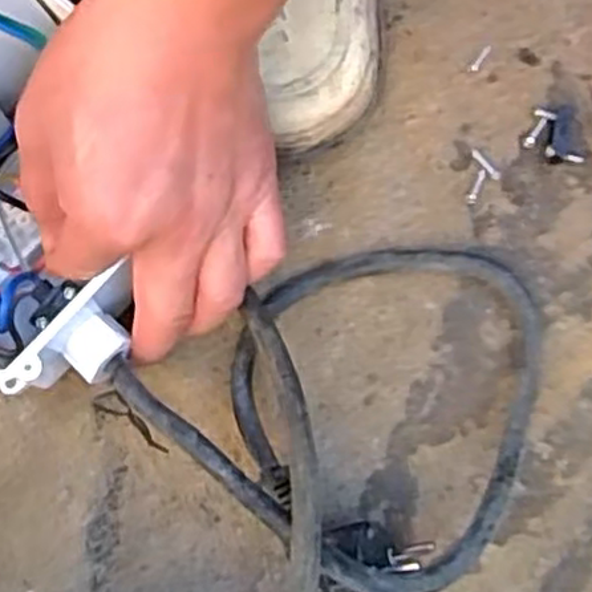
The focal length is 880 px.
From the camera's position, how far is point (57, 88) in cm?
29.1

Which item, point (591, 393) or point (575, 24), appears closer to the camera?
point (591, 393)

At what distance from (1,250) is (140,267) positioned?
0.242 ft

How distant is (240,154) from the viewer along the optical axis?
31.5 cm

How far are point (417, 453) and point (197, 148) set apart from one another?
0.531 ft

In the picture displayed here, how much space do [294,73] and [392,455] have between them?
0.166 meters

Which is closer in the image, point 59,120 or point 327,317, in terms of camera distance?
point 59,120

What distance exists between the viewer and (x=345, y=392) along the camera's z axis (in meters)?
0.381

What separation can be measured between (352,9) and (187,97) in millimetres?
122

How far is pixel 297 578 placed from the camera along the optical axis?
0.976ft

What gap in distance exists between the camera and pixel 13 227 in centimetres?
36.5

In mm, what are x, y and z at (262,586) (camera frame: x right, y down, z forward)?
(-14, 120, 359)

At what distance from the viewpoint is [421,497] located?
0.367 meters

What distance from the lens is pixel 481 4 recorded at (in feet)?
1.410

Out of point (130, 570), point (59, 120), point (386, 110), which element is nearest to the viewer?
point (59, 120)

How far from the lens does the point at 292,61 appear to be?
0.369 metres

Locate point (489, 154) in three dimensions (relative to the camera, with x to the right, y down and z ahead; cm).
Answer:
(8.6, -6.4, 40.6)

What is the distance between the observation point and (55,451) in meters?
0.384

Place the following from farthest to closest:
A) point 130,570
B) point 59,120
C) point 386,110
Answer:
point 386,110 > point 130,570 > point 59,120

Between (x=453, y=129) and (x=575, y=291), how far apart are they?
92 millimetres

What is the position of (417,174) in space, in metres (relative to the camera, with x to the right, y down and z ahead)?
(0.054, -0.055, 0.405)

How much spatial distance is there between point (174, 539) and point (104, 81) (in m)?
0.195
